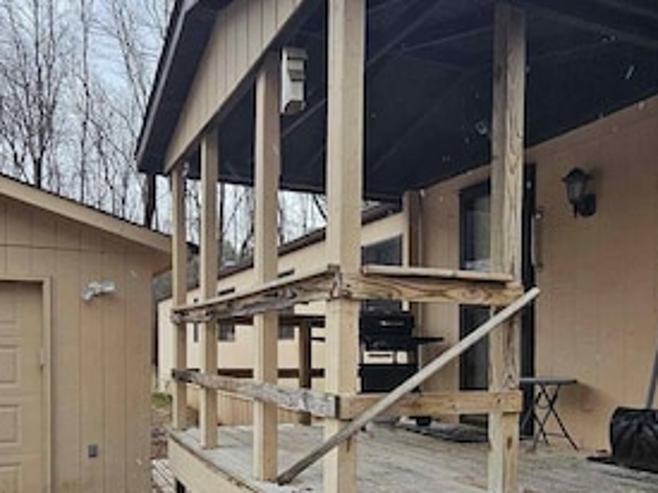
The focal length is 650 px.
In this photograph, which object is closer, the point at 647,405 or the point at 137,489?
the point at 647,405

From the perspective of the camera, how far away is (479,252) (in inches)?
246

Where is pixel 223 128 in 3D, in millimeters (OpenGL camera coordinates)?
(-871, 900, -5490)

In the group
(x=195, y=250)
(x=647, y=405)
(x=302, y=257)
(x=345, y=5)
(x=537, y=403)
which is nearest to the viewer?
(x=345, y=5)

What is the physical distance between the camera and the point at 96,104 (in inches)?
618

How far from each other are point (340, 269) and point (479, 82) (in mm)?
2762

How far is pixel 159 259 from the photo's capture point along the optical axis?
667 centimetres

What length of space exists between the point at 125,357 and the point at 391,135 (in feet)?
10.8

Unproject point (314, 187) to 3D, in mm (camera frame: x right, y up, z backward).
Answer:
(-168, 523, -6757)

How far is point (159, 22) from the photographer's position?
1495cm

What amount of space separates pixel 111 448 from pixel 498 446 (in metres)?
4.49

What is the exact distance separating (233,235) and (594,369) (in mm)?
13925

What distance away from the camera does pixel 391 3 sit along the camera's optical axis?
372cm

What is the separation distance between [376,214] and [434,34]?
3.86 meters

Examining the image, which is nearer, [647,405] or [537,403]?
[647,405]

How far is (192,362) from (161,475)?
6222mm

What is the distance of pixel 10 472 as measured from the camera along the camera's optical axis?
5705mm

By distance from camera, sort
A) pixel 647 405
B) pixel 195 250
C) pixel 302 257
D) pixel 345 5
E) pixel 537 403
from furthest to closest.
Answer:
pixel 302 257 → pixel 195 250 → pixel 537 403 → pixel 647 405 → pixel 345 5

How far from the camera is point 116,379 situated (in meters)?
6.25

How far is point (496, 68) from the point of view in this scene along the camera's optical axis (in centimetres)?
333

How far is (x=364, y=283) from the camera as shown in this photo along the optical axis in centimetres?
267

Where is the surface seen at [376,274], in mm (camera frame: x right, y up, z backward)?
(187, -134, -2702)
